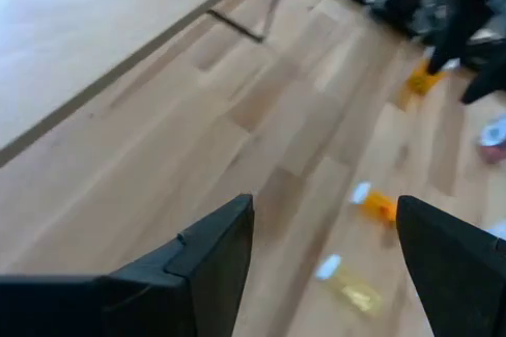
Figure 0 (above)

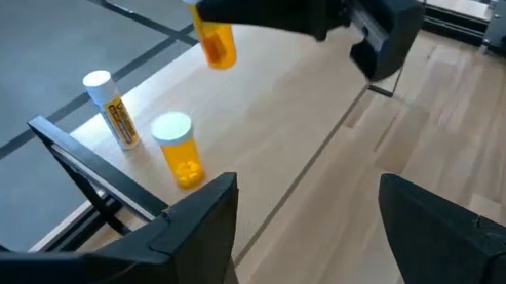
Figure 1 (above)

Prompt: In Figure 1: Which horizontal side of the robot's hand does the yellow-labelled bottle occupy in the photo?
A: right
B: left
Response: B

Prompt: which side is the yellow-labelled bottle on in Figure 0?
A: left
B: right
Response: B

